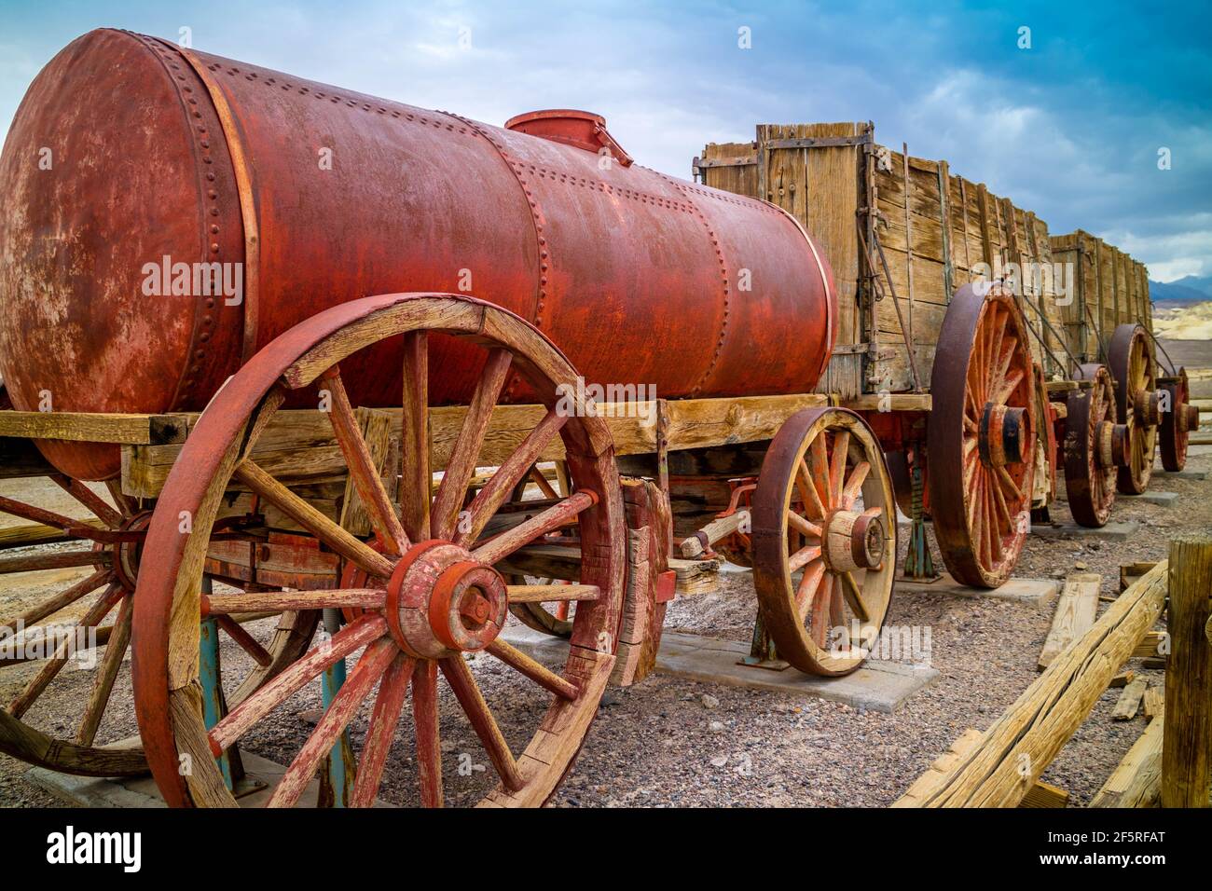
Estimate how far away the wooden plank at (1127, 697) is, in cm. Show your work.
Endpoints: (1140, 678), (1120, 721)
Physical size ≈ 21.8 cm
Size in the image = √((1140 - 1120)² + (721 - 678)²) = 47 px
Focal length ≈ 940 px
Depth = focal length × physical size / size in the image = 940 × 21.8 / 47 = 436.0 cm
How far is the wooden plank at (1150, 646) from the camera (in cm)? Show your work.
Endpoints: (1131, 655), (1167, 655)
Physical size ≈ 17.7 cm
Size in the image = 1167 - 1131 = 36 px
Depth = focal length × physical size / size in the image = 940 × 17.7 / 36 = 462.2 cm
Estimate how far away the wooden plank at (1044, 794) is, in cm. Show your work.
Endpoints: (1020, 802), (1069, 801)
Physical size ≈ 17.0 cm
Size in the image = √((1069 - 1020)² + (802 - 801)²) = 49 px
Depth = focal length × physical size / size in the image = 940 × 17.0 / 49 = 326.1 cm
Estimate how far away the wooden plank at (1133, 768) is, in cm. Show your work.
Endpoints: (1162, 716), (1094, 807)
Physical size ≈ 39.7 cm
Size in the image = √((1162 - 1094)² + (807 - 716)²) = 114 px
Depth = focal length × physical size / size in the image = 940 × 39.7 / 114 = 327.4 cm
